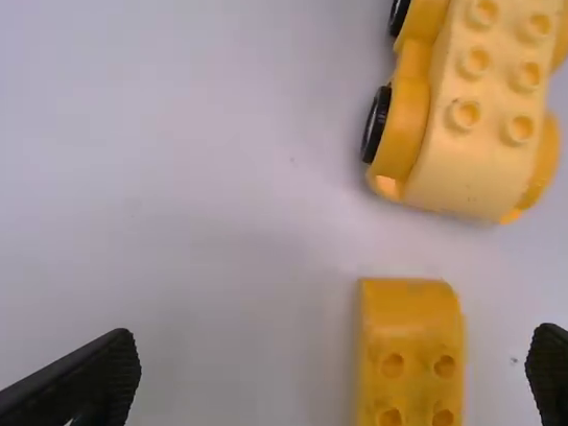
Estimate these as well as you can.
the depth at the yellow studded block at [468, 147] (inches)?
Answer: Somewhere near 4 inches.
Can you see if the yellow studded block at [468, 147] is left of the fingertips?
Answer: No.
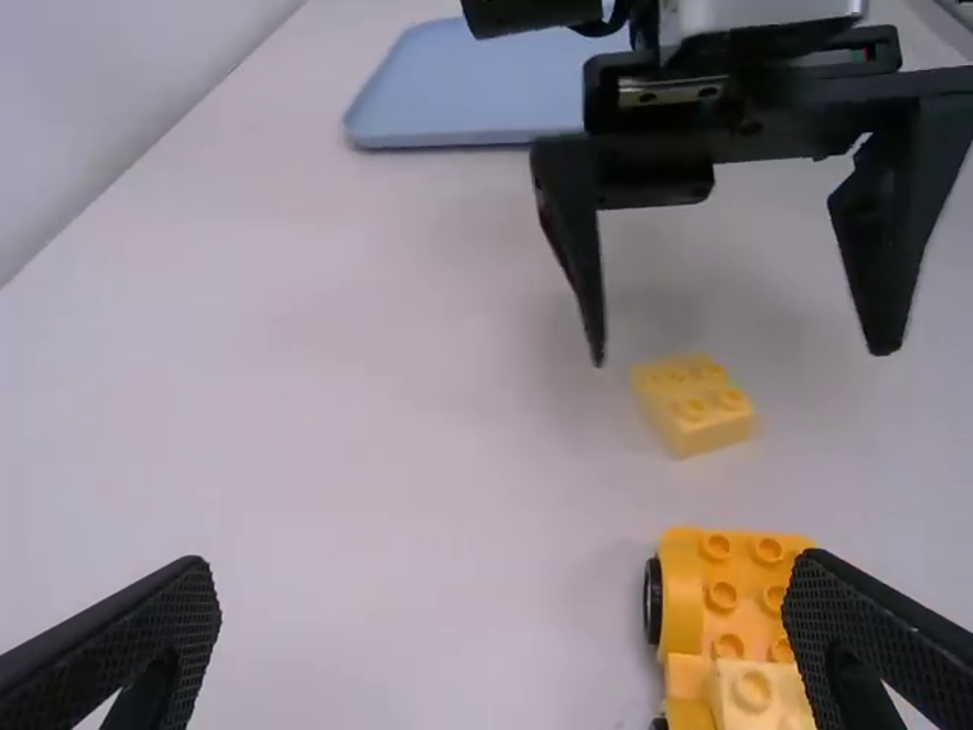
the depth at the yellow brick at [701, 414] (inches)?
Answer: Somewhere near 9 inches.
Can you see if the yellow brick at [701, 414] is left of the fingertips?
Answer: No.
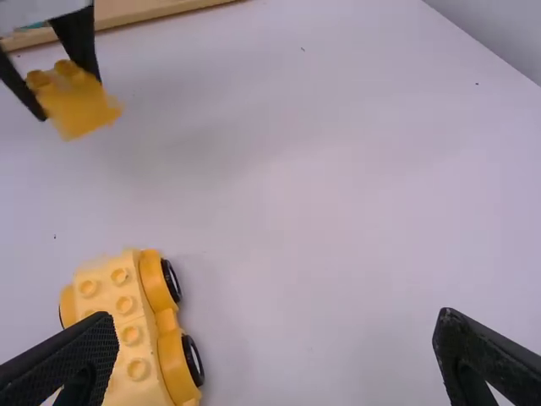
the depth at the black wheel at [194, 363] (inches)?
Answer: Somewhere near 7 inches.
Can you see if the black wheel at [194, 363] is left of the fingertips?
Answer: Yes.
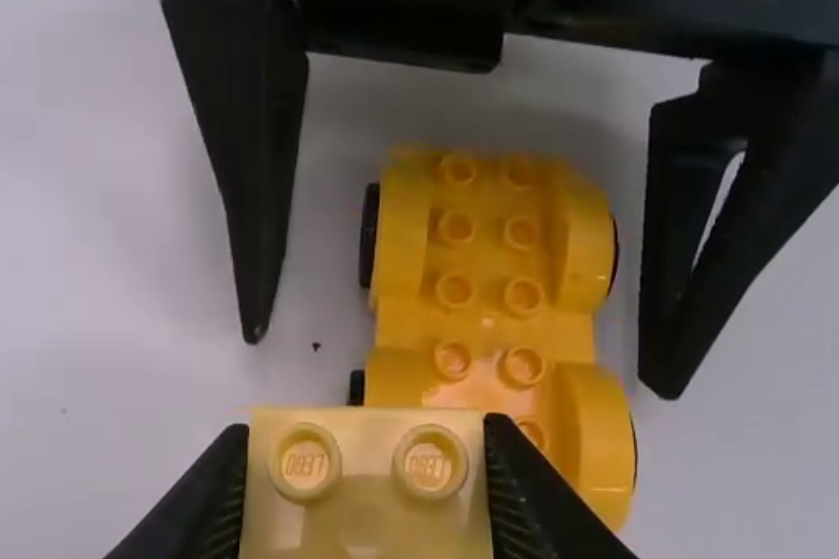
the depth at the yellow block at [367, 499] (inches)?
Answer: Somewhere near 3 inches.
